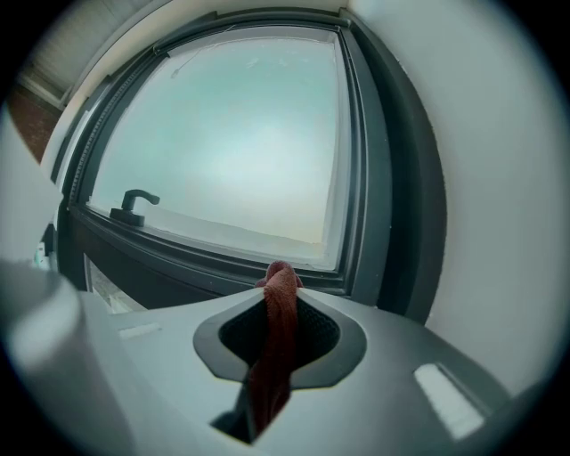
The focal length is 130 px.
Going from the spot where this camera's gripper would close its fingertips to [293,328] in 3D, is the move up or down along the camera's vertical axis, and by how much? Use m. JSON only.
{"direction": "down", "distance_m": 0.021}

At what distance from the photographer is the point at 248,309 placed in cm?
6.7

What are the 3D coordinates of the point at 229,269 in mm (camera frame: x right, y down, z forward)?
(-58, 48, 132)

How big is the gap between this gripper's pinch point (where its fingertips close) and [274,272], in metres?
0.016

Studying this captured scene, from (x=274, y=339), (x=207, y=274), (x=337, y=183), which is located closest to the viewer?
(x=274, y=339)

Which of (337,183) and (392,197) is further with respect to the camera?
(337,183)

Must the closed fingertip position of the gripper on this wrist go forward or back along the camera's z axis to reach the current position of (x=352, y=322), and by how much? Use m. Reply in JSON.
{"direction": "back", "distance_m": 0.053}

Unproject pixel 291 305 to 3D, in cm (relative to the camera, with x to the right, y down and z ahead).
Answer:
(0.5, 5.7, 8.5)

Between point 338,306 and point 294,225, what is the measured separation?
0.466ft

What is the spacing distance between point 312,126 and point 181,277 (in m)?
0.298

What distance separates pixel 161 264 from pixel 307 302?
15.1 centimetres

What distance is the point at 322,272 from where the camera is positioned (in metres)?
0.144

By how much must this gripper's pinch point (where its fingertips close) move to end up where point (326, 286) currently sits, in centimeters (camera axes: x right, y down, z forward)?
(5.0, 1.1, 2.1)

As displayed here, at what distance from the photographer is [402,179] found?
0.113 m

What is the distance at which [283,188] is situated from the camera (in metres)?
0.205

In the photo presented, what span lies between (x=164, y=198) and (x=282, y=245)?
0.236 m

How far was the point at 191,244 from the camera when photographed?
158 millimetres

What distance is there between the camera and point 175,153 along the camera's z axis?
208 millimetres

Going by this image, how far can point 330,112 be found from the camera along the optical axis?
8.52 inches

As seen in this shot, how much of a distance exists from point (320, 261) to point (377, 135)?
178 millimetres

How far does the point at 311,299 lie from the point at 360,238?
84 millimetres

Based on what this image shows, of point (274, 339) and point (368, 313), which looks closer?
point (368, 313)

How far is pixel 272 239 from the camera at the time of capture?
19.9cm

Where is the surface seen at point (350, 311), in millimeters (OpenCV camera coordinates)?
(36, 48, 63)

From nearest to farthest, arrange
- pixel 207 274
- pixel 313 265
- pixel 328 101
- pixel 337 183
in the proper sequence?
pixel 207 274 → pixel 313 265 → pixel 337 183 → pixel 328 101

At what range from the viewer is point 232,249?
17.6cm
